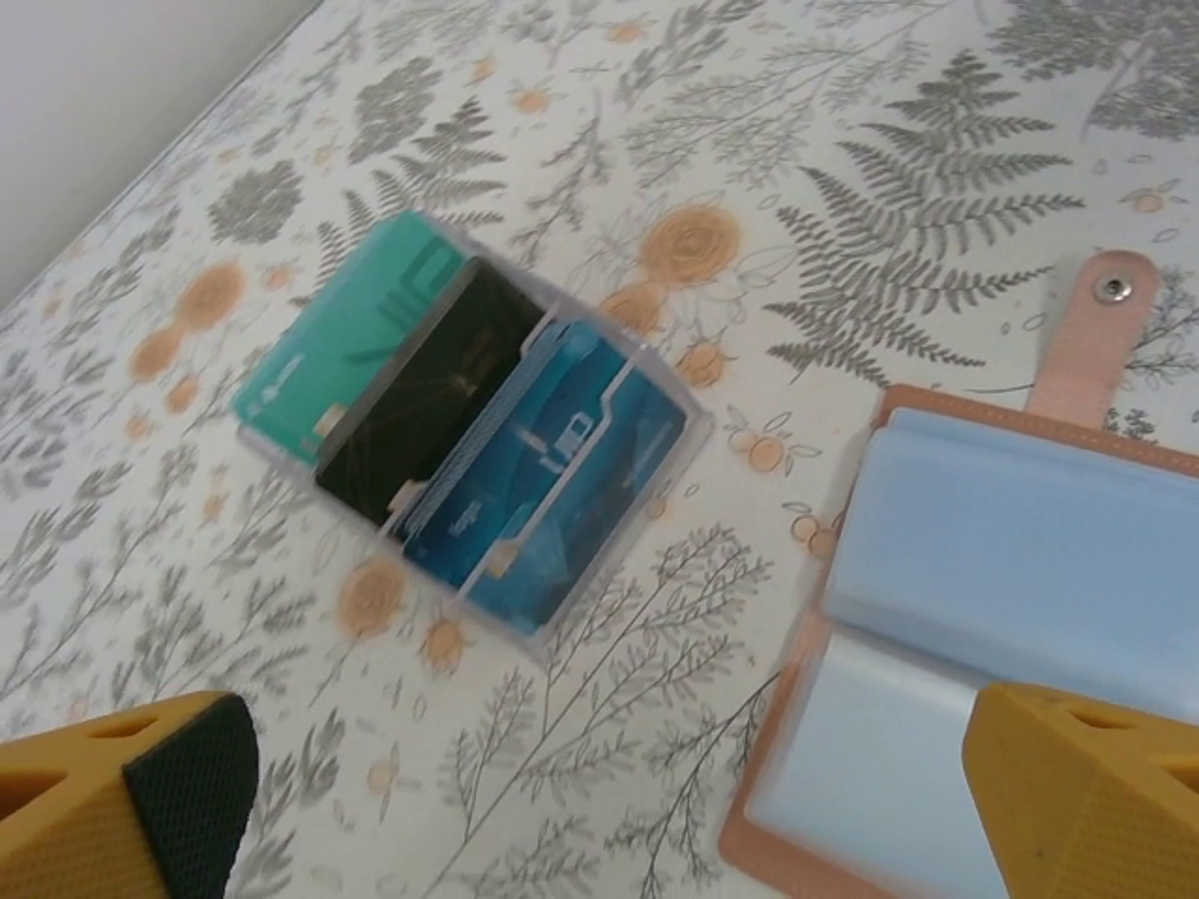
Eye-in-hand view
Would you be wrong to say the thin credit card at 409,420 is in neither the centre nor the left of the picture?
yes
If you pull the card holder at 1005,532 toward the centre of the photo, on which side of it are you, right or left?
left
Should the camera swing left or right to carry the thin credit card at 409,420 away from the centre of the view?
right
